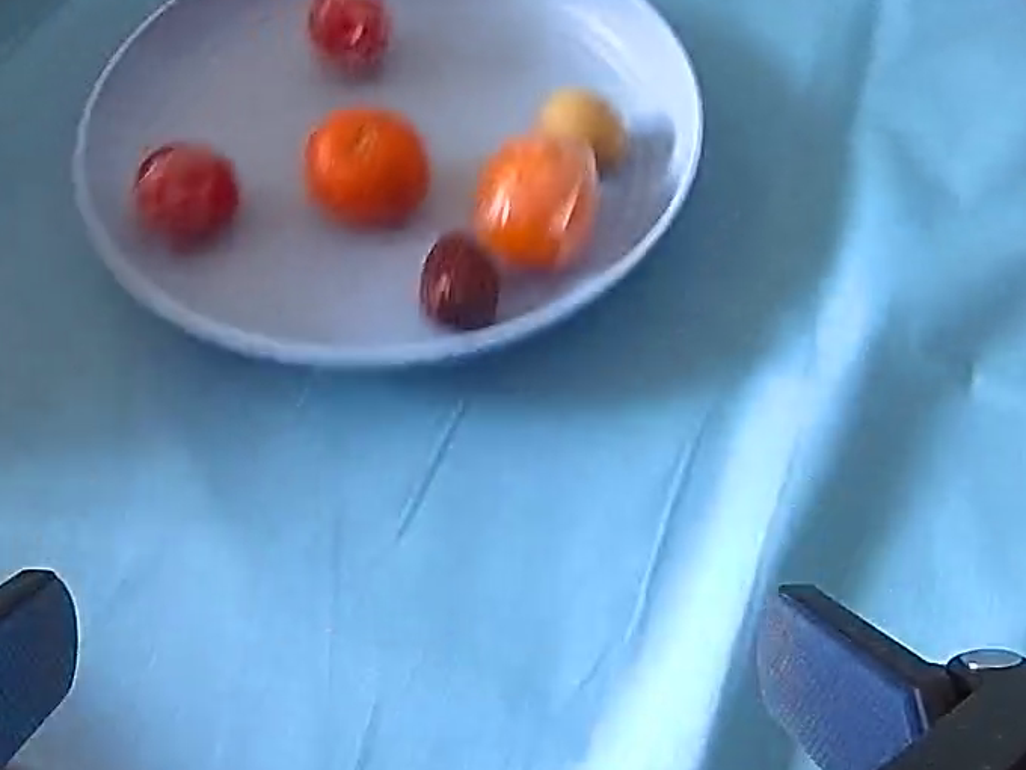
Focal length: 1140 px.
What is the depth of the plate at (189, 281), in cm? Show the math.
True size ≈ 20.0 cm
Opposite edges: (72, 188), (706, 101)
Size in the image = √((706 - 72)² + (188 - 101)²) = 640 px
Depth = focal length × true size / size in the image = 1140 × 20.0 / 640 = 35.6 cm
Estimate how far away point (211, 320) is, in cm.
32.9
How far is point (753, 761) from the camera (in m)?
0.245
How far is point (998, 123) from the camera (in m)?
0.361
